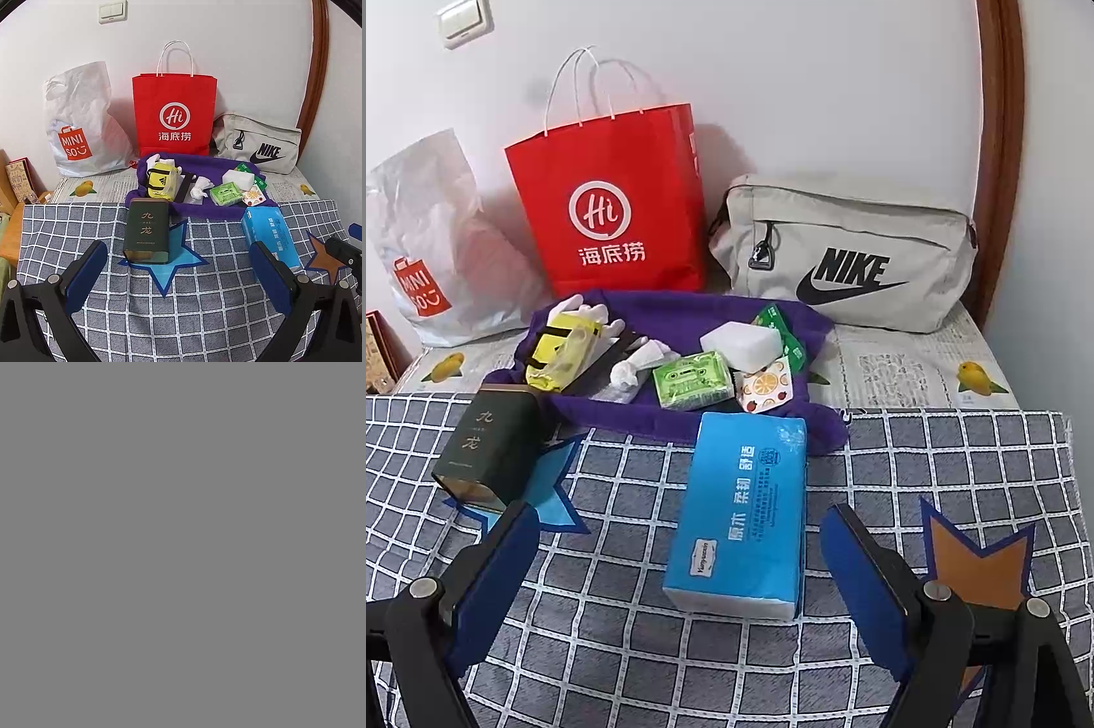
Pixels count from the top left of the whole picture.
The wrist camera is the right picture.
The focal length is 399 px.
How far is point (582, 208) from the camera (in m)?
0.465
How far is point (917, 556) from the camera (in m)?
0.268
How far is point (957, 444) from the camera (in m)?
0.320
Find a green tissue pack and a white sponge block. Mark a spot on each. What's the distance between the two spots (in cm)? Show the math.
Green tissue pack: pixel (691, 380), depth ≈ 39.8 cm
White sponge block: pixel (744, 345), depth ≈ 40.8 cm
Difference across the image ≈ 6.6 cm
Depth difference = 40.8 − 39.8 = 1.0 cm
Straight-line distance = √(difference across the image² + depth difference²) = √(6.6² + 1.0²) = 6.7 cm
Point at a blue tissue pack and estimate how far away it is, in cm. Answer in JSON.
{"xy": [740, 516], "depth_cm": 26.2}
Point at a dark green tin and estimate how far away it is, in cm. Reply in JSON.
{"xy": [485, 451], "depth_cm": 33.2}
